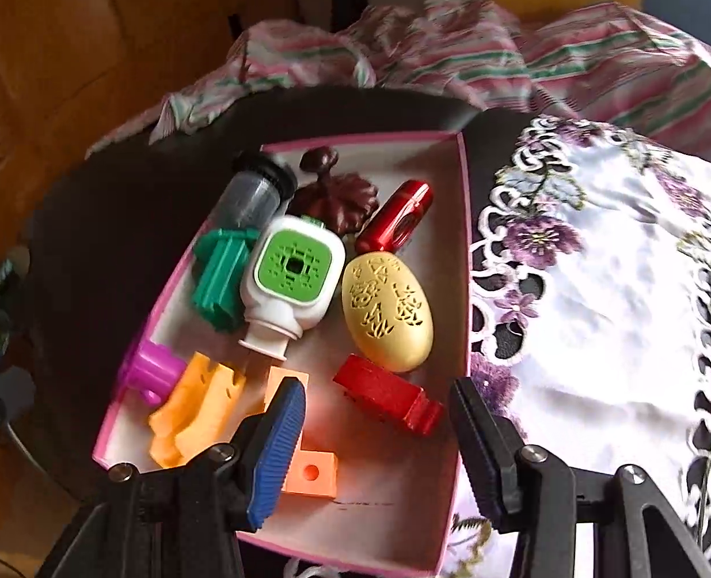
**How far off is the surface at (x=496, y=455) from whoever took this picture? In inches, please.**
2.9 inches

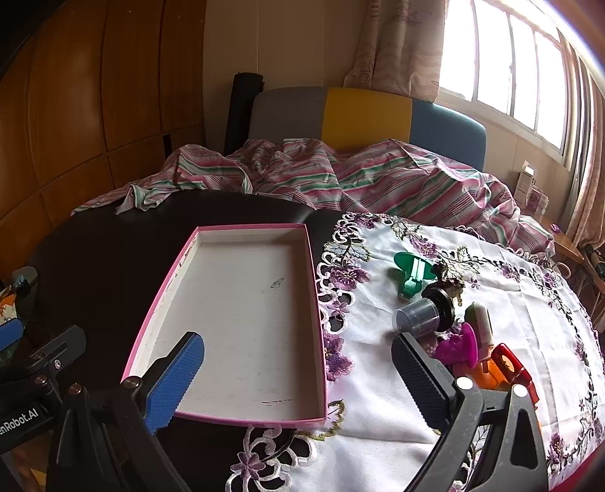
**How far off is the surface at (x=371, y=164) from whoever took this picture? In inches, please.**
27.2 inches

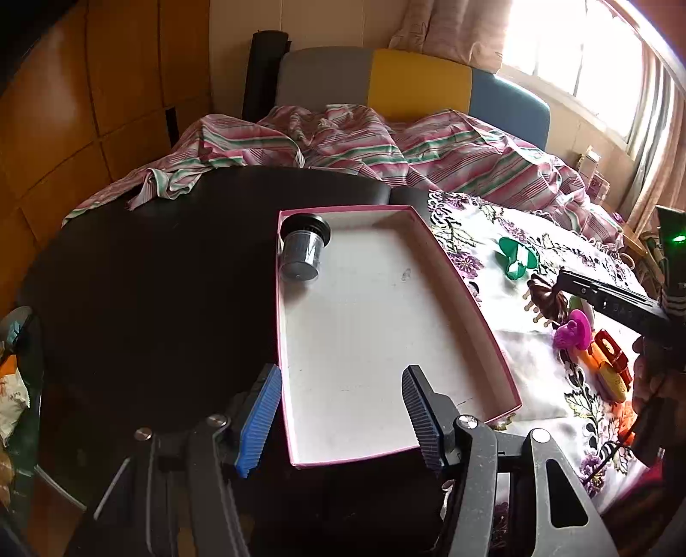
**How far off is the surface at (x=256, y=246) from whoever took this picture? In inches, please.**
13.3 inches

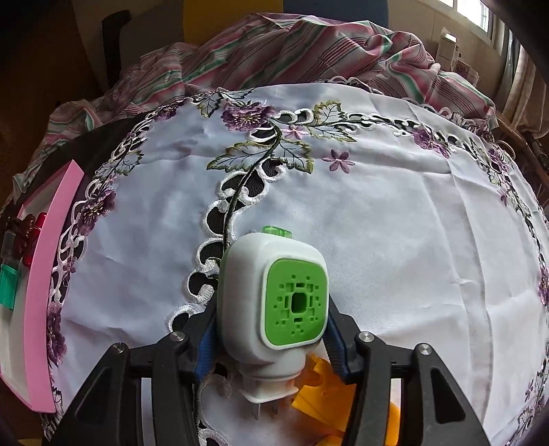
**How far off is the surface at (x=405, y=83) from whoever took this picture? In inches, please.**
8.9 inches

